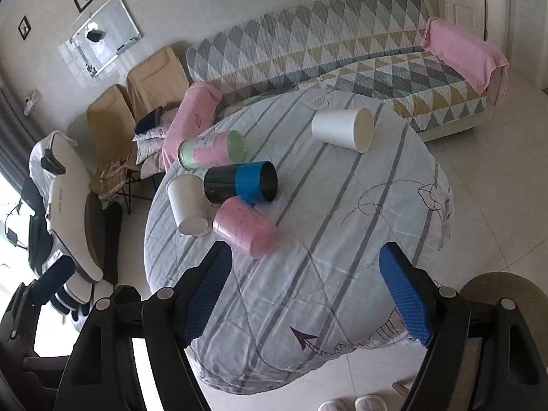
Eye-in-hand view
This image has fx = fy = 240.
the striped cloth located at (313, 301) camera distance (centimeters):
25.8
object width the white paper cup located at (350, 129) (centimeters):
5.8
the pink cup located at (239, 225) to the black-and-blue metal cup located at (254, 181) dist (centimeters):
6.8
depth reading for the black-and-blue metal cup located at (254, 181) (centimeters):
32.8
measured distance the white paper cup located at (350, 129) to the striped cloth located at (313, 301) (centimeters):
23.9
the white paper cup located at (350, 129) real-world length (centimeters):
10.3
